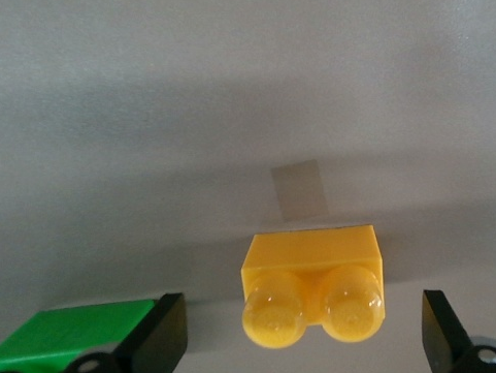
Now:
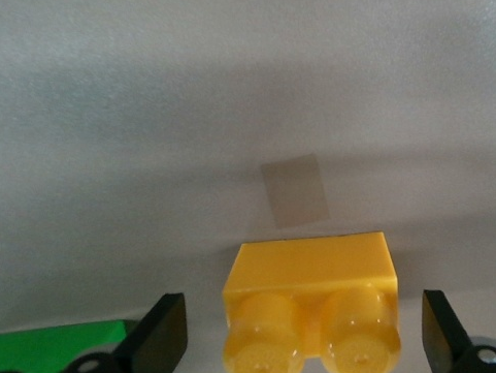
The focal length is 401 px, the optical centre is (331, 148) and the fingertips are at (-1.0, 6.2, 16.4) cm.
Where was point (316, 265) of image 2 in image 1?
[316, 249]
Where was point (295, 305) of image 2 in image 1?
[300, 279]
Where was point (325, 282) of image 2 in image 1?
[324, 262]
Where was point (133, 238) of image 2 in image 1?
[164, 229]
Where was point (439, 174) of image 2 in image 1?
[420, 176]
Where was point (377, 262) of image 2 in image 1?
[367, 248]
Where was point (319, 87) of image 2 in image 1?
[319, 104]
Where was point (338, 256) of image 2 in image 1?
[335, 243]
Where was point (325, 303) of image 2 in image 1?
[324, 279]
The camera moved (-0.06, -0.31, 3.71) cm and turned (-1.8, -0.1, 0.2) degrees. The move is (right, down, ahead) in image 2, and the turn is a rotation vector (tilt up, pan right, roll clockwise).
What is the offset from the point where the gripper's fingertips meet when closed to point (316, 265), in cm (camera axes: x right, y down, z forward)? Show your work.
Match in image 1: (316, 249)
Lens distortion: small
With the camera's turn undone = (316, 249) rotated by (1.8, 0.1, -0.2) degrees = (317, 236)
Disparity in y = 236 − 265 = -29 px
Pixels from centre = 236 − 148 = 88 px
Depth = (focal length × move down − pixels from centre × move ahead) ÷ disparity = (401 × (-0.31) − 88 × 3.71) ÷ (-29) = (-124.31 − 326.48) ÷ (-29) = -450.79 ÷ (-29) = 15.5 cm
Right of the camera = (x − centre x) × depth ÷ focal length = (316 − 331) × 15.5 ÷ 401 = -0.6 cm
Down from the camera = (y − centre y) × depth ÷ focal length = (265 − 148) × 15.5 ÷ 401 = 4.5 cm
Offset = (right, down, depth) − fingertips = (-0.6, 4.5, 15.5) − (-1.0, 6.2, 16.4) = (0.4, -1.7, -0.9) cm
If I closed now, would that point be between the fingertips? maybe
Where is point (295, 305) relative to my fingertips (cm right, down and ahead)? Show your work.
Match in image 1: (300, 279)
Lens distortion: small
With the camera's turn undone = (300, 279) rotated by (1.8, 0.1, -0.2) degrees = (301, 265)
Disparity in y = 265 − 305 = -40 px
Pixels from centre = 265 − 148 = 117 px
Depth = (focal length × move down − pixels from centre × move ahead) ÷ disparity = (401 × (-0.31) − 117 × 3.71) ÷ (-40) = (-124.31 − 434.07) ÷ (-40) = -558.38 ÷ (-40) = 14.0 cm
Right of the camera = (x − centre x) × depth ÷ focal length = (295 − 331) × 14.0 ÷ 401 = -1.3 cm
Down from the camera = (y − centre y) × depth ÷ focal length = (305 − 148) × 14.0 ÷ 401 = 5.5 cm
Offset = (right, down, depth) − fingertips = (-1.3, 5.5, 14.0) − (-1.0, 6.2, 16.4) = (-0.3, -0.7, -2.4) cm
If I closed now, would that point be between the fingertips? yes
